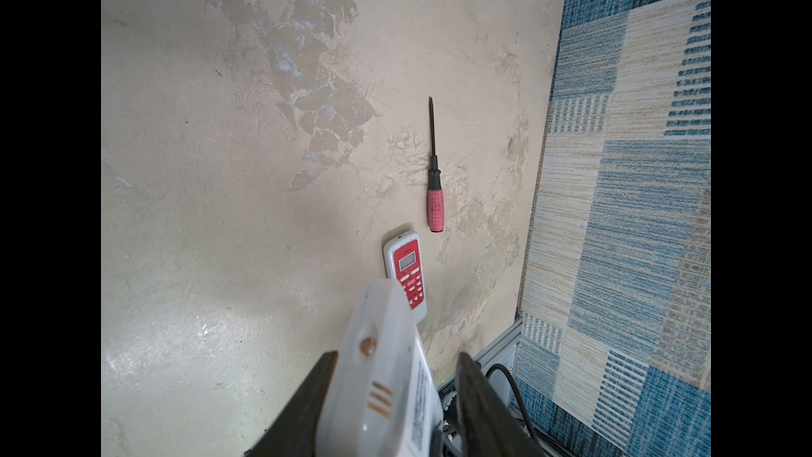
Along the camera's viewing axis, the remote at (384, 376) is 3.3 inches out.
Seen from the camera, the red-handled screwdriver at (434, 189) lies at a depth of 13.6 inches.
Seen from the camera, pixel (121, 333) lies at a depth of 6.9 inches.
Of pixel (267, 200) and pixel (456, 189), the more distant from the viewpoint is pixel (456, 189).
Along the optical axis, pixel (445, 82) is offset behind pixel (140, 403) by 5.6 inches.
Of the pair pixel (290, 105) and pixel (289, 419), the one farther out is pixel (290, 105).
